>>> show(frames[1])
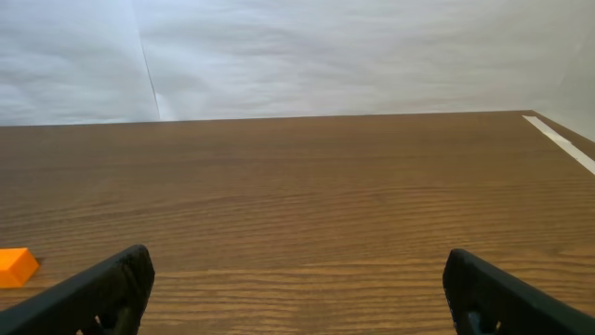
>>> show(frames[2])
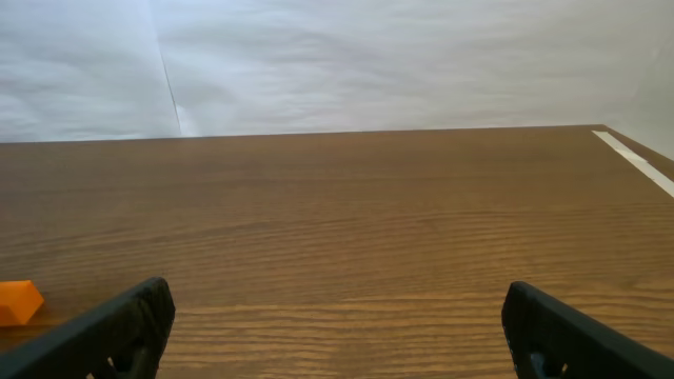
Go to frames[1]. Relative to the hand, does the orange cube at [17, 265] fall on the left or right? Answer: Left.
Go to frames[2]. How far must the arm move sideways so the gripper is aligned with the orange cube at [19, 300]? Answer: 27.3 centimeters to the left.
